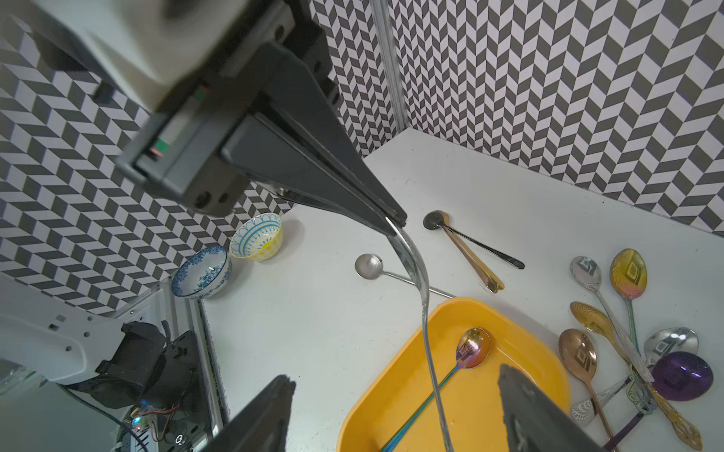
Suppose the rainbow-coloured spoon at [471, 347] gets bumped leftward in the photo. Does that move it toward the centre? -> yes
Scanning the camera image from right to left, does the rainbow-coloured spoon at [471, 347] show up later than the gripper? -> no
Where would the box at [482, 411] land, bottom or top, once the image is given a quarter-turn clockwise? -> bottom
